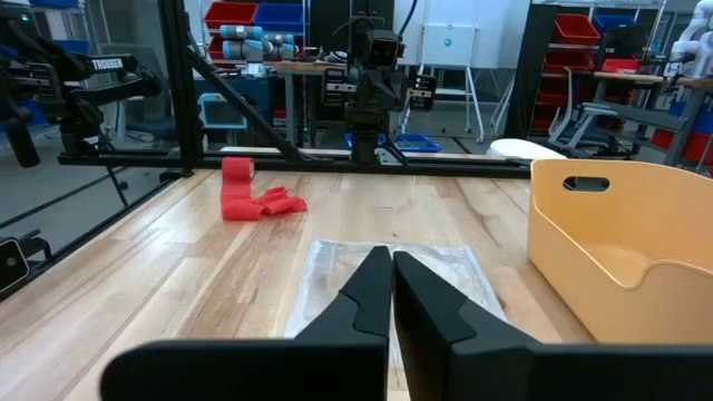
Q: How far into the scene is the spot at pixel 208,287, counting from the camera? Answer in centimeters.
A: approx. 37.9 cm
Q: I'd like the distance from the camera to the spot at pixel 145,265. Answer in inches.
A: approx. 16.2 in
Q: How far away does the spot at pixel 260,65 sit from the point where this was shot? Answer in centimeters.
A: approx. 235.2 cm
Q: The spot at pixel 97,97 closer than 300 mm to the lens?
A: no
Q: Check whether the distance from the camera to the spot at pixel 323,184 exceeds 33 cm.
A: yes
